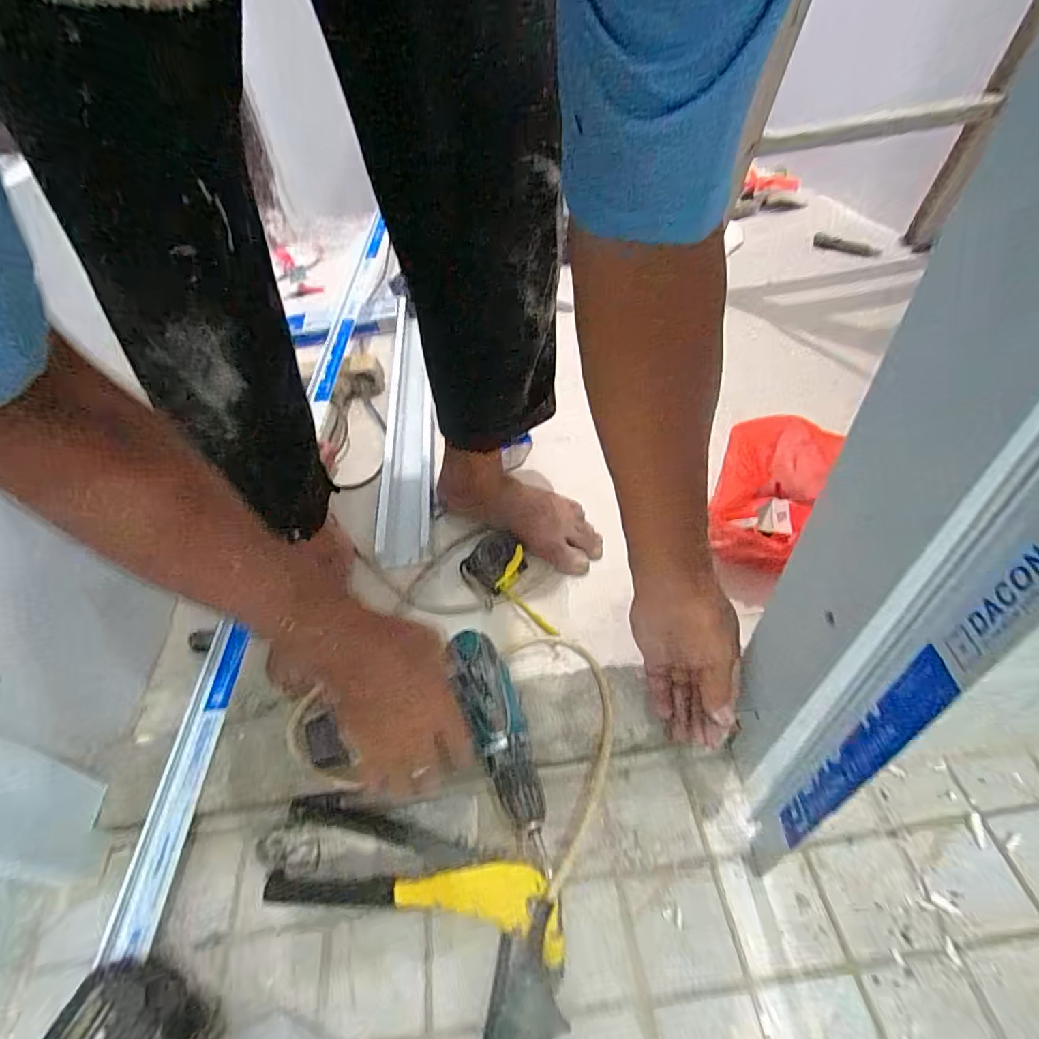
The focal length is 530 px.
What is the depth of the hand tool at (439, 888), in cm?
46.5
